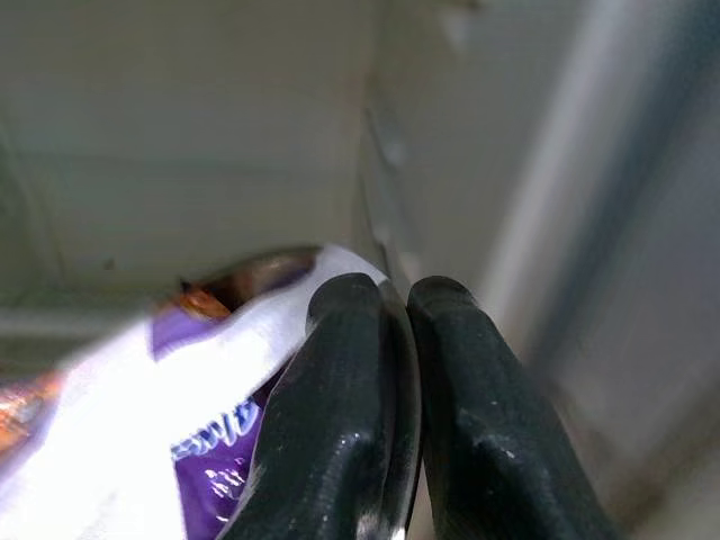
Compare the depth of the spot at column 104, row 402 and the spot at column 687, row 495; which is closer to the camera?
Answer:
the spot at column 687, row 495
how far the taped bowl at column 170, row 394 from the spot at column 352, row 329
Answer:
7.8 cm
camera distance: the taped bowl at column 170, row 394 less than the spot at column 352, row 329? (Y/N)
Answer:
N
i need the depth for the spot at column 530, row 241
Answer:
13.5 cm
